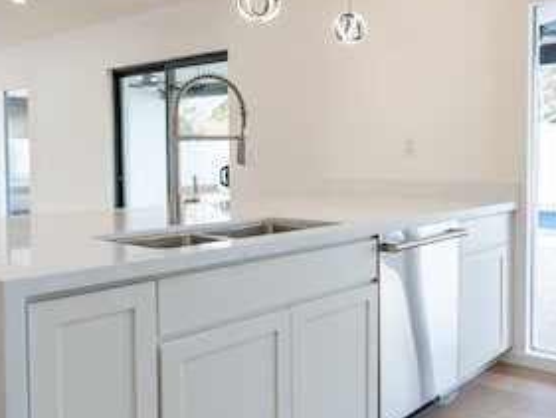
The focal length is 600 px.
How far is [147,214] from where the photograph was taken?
8.47 ft

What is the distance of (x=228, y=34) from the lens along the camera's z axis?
15.5 ft

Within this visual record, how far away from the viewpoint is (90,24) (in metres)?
6.03

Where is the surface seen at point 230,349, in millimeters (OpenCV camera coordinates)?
(-120, 394, 1762)

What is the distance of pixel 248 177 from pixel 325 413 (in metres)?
2.81

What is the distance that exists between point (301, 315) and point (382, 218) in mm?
572

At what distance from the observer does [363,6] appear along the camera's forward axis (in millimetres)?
3743

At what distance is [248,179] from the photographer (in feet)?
15.4

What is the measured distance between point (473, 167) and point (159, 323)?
7.36 ft

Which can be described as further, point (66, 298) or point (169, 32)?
point (169, 32)

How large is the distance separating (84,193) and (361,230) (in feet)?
15.3

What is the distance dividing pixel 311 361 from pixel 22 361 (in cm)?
93

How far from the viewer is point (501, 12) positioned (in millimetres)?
3069

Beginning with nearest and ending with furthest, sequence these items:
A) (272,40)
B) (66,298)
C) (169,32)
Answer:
(66,298), (272,40), (169,32)

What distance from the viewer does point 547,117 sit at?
10.2 feet

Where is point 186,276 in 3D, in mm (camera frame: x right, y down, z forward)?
(-223, 172, 1635)

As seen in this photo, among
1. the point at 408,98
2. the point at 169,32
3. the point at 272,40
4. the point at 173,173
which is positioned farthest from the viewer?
the point at 169,32

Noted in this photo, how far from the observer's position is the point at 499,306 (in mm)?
3044

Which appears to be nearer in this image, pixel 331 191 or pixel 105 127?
pixel 331 191

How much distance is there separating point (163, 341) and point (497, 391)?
1947mm

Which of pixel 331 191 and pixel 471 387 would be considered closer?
pixel 471 387

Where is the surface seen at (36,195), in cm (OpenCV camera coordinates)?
(-250, -17, 696)

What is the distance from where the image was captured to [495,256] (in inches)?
117
